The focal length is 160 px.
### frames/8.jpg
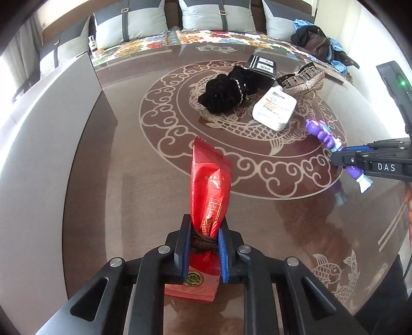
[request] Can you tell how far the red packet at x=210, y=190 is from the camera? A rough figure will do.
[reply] approximately 4 inches
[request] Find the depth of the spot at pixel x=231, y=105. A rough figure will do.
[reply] approximately 7 inches
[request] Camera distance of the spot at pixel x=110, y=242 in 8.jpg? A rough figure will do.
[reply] approximately 5 inches
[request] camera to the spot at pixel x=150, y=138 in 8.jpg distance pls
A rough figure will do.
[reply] approximately 7 inches
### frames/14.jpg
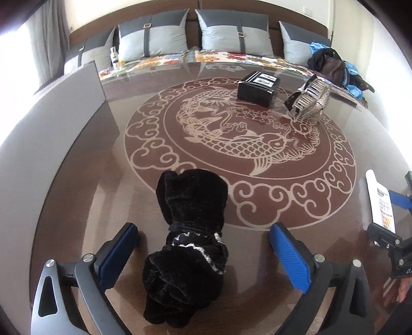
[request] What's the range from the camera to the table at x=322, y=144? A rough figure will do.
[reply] approximately 7 inches
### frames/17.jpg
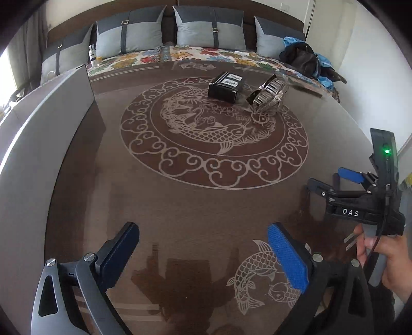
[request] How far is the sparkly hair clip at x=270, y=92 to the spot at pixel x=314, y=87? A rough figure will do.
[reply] approximately 19 inches
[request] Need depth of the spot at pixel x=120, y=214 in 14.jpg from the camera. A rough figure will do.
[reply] approximately 5 inches
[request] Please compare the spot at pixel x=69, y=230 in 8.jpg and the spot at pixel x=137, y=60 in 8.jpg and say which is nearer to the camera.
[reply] the spot at pixel x=69, y=230 in 8.jpg
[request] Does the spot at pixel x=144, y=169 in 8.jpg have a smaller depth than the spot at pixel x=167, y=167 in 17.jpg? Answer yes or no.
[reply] yes
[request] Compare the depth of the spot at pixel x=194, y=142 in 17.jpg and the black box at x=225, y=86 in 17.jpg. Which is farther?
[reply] the black box at x=225, y=86 in 17.jpg
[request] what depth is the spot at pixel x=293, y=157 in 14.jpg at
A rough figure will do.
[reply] approximately 6 inches
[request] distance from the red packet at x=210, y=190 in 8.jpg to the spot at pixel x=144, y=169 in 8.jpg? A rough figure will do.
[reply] approximately 3 inches
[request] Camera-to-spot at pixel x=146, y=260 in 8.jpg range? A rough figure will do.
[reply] approximately 3 inches
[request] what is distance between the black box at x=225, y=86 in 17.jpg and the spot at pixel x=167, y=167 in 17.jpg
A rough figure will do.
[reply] approximately 8 inches
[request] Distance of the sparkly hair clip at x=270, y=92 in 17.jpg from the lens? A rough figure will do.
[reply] approximately 10 inches
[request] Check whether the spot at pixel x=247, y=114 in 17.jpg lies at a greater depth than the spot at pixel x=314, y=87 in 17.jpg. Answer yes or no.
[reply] no
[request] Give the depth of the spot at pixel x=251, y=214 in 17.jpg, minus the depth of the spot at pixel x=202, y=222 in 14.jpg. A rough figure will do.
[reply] 3 inches
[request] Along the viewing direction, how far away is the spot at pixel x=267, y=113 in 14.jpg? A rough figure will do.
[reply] approximately 8 inches
